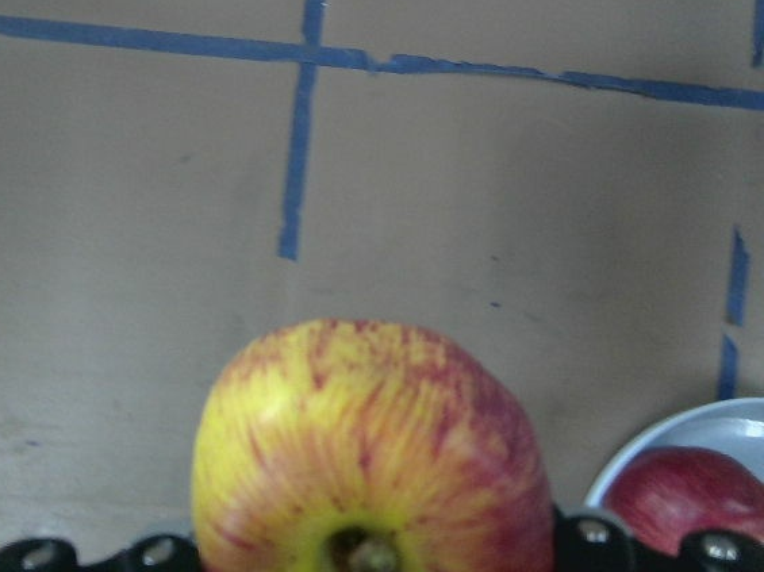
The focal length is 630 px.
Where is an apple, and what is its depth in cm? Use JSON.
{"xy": [360, 446], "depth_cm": 9.3}
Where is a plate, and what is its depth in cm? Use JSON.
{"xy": [726, 426], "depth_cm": 31.5}
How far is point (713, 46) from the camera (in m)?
0.322
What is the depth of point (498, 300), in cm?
31.8
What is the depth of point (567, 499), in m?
0.320
